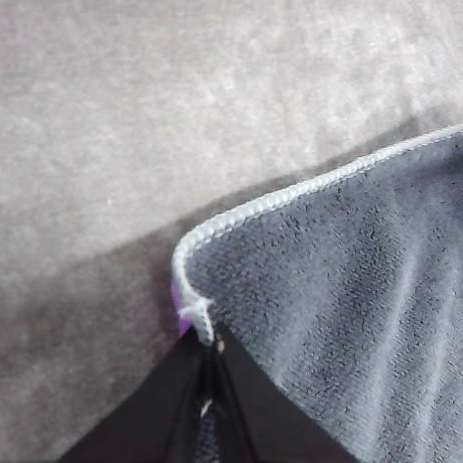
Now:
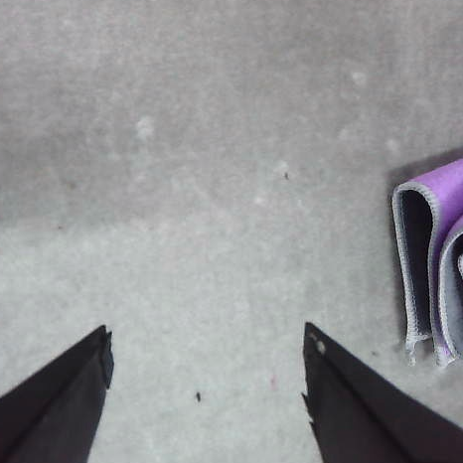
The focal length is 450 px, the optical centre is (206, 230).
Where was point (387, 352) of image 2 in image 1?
out of view
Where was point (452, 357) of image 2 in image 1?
out of view
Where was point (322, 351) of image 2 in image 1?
on the gripper
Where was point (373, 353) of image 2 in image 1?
out of view
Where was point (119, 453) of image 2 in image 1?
out of view
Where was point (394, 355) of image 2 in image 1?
out of view
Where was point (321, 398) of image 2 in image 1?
on the gripper
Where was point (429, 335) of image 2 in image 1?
out of view
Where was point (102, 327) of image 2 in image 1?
on the gripper
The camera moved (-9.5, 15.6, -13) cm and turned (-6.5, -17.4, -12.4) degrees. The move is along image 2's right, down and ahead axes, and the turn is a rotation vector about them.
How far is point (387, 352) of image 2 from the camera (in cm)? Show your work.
In image 1: out of view, so can't triangulate
Estimated depth ≈ 28.1 cm
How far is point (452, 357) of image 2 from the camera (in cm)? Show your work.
In image 1: out of view, so can't triangulate
Estimated depth ≈ 28.9 cm
